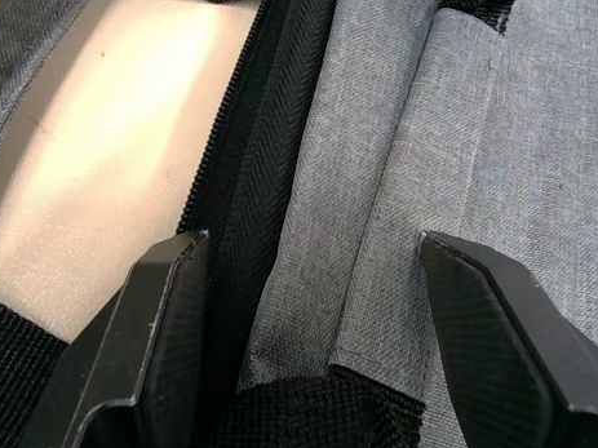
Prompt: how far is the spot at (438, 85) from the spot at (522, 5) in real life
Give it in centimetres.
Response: It's about 5.6 centimetres.

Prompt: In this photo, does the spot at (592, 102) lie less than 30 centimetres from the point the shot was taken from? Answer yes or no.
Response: yes

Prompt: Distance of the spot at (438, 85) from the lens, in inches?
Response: The depth is 4.6 inches.

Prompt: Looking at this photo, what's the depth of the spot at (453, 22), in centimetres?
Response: Around 12.6 centimetres.

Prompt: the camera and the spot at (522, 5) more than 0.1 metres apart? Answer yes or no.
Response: yes

